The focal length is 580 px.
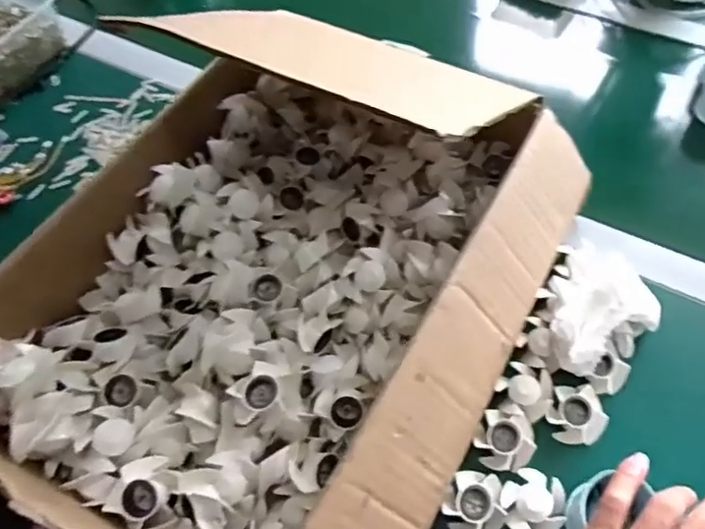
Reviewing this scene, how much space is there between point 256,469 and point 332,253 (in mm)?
173

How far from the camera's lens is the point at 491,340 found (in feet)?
1.303

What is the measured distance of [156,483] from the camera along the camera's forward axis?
402 millimetres

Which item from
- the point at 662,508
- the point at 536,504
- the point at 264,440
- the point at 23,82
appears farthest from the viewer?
the point at 23,82

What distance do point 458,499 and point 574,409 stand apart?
4.30 inches

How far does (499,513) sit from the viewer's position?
1.314ft

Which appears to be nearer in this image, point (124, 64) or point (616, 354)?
point (616, 354)

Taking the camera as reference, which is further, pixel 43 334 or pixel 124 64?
pixel 124 64

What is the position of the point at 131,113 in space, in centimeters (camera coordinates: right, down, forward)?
(-24.0, -17.1, 68.9)

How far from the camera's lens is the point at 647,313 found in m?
0.431

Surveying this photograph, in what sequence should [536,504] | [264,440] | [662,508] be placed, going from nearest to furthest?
[662,508]
[536,504]
[264,440]

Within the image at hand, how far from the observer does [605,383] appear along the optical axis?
0.428m

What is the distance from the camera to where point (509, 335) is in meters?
0.412

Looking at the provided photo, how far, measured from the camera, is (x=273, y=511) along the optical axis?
422 mm

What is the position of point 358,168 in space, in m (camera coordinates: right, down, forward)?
(0.008, -0.089, 0.533)

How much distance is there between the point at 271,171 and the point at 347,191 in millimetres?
78

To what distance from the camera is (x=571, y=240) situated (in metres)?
0.494

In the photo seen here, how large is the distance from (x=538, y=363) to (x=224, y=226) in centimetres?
27.7

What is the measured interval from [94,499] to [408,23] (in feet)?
3.369

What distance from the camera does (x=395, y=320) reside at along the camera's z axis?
452mm

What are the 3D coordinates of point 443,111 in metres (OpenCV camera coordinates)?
(0.090, -0.148, 0.544)

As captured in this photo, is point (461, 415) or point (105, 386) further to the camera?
point (105, 386)

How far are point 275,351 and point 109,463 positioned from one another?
0.123 metres
